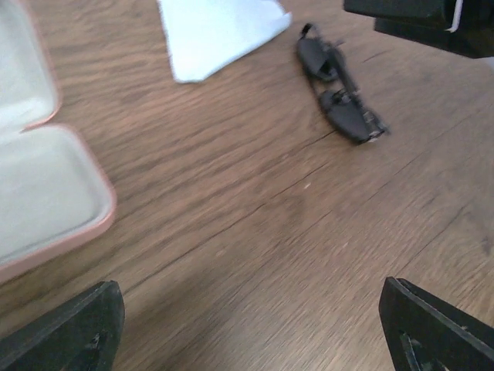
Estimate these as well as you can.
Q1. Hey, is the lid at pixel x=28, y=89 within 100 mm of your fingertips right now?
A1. no

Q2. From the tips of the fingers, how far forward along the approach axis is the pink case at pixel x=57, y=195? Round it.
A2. The pink case at pixel x=57, y=195: 0.07 m.

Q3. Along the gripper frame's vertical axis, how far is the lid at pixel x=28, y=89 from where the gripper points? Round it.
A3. The gripper's vertical error to the lid at pixel x=28, y=89, expressed in its own frame, is 0.05 m up.

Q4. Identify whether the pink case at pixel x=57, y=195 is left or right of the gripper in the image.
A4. Left, no doubt.

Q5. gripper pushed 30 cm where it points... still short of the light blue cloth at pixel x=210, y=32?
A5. no

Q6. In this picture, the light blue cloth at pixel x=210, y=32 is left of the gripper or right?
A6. Pretty sure it's left.

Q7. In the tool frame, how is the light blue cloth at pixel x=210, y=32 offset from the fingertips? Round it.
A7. You'd move 0.04 m to the left, 0.08 m up and 0.24 m forward.

